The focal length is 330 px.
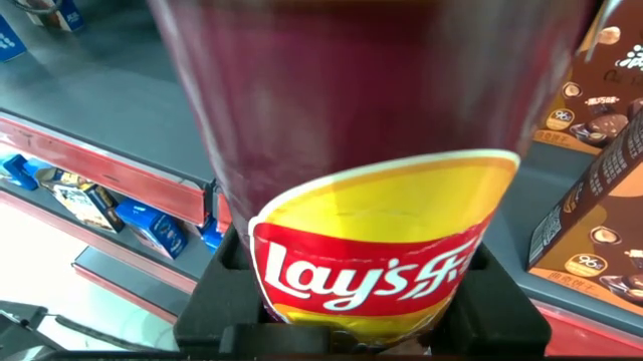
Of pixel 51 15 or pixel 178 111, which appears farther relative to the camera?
pixel 51 15

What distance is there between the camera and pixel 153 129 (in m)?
0.37

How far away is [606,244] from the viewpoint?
0.18m

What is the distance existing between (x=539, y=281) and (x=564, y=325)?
0.03m

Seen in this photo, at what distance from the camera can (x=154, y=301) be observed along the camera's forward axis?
106.5cm

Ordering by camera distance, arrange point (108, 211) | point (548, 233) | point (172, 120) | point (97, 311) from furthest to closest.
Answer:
point (97, 311) → point (108, 211) → point (172, 120) → point (548, 233)

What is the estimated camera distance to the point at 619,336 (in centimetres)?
20.7

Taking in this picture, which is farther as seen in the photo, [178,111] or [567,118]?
[178,111]

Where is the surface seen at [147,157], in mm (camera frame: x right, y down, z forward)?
(-181, -24, 340)

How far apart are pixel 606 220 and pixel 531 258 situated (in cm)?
6.6

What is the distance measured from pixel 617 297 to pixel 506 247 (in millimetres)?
67

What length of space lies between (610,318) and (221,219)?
309 millimetres

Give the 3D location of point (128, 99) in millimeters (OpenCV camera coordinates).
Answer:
(-237, -100, 402)

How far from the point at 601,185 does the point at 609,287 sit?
85mm

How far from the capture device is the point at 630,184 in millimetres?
154

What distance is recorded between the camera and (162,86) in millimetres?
412

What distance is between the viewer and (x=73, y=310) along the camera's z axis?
1133 mm

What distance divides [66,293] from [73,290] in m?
0.02

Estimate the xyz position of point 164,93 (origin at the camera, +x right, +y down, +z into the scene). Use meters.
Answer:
(-0.193, -0.108, 0.403)

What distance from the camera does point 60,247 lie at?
4.058 feet

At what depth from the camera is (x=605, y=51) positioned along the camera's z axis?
0.788 feet

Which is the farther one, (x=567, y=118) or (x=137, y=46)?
(x=137, y=46)

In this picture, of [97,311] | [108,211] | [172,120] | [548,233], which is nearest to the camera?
[548,233]
